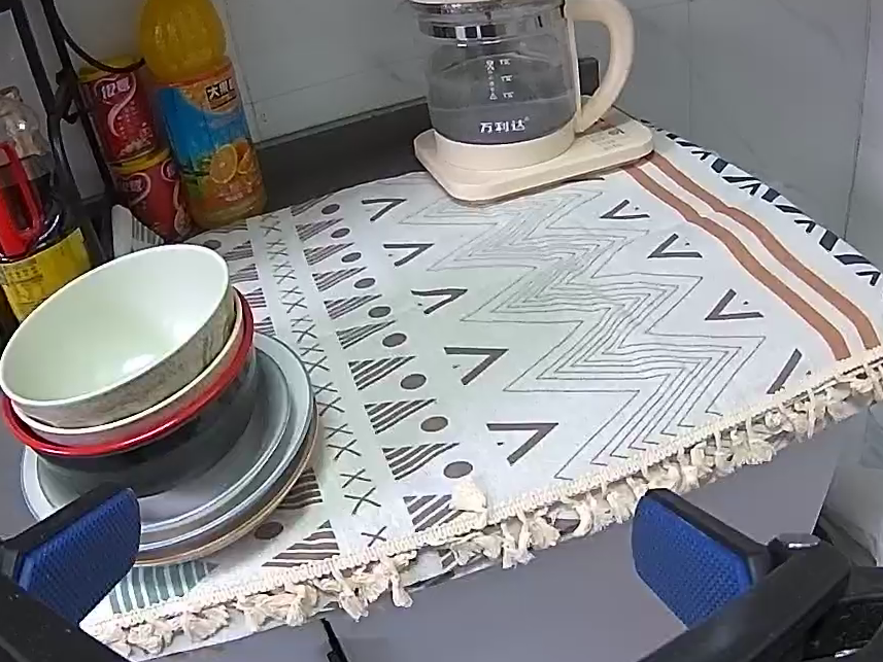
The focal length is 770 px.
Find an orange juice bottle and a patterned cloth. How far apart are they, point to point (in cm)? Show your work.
Orange juice bottle: pixel (180, 29), depth ≈ 63.2 cm
Patterned cloth: pixel (529, 354), depth ≈ 51.4 cm
Difference in the image plane ≈ 39.2 cm
Depth difference = 63.2 - 51.4 = 11.8 cm
Distance = √(difference in the image plane² + depth difference²) = √(39.2² + 11.8²) = 40.9 cm
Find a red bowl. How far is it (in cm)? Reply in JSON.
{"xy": [192, 410], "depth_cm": 37.3}
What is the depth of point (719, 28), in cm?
87.6
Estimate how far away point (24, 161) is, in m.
0.561
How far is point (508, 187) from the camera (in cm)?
67.5
